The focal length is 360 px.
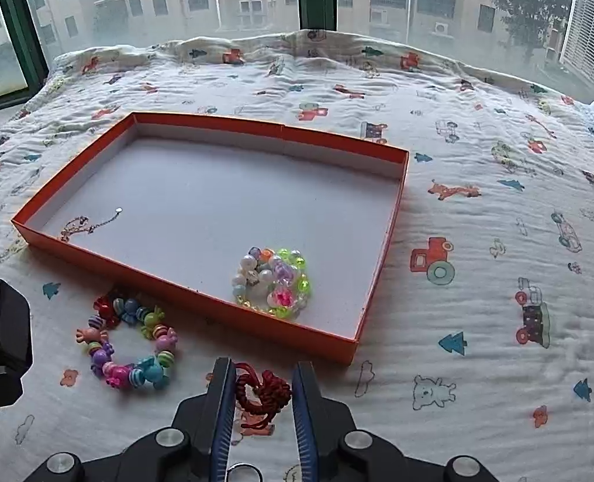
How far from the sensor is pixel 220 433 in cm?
8.0

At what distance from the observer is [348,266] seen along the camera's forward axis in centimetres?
24.3

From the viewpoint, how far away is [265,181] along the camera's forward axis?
0.309 metres

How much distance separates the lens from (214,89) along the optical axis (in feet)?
1.489

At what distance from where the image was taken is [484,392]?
17.7 centimetres

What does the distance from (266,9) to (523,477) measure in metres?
0.654

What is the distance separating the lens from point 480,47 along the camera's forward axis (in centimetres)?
48.3

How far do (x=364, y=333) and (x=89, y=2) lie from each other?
740 mm

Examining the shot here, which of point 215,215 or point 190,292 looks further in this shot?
point 215,215

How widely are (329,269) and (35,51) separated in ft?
2.597

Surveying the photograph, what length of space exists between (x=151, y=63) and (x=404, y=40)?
422mm

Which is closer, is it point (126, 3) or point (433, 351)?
point (433, 351)

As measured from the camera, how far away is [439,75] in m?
0.485

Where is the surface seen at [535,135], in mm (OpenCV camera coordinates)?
(316, -145, 385)

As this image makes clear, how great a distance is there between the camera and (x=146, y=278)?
8.05 inches

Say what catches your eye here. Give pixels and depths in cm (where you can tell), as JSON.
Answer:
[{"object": "bed", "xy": [493, 394], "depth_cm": 17.5}, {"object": "thin metal ring", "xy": [244, 480]}, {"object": "shallow orange tray", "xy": [382, 243]}]

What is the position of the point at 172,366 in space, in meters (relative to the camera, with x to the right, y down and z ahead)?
(-0.072, 0.073, 0.191)

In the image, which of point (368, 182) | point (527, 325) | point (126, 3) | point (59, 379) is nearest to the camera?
point (59, 379)
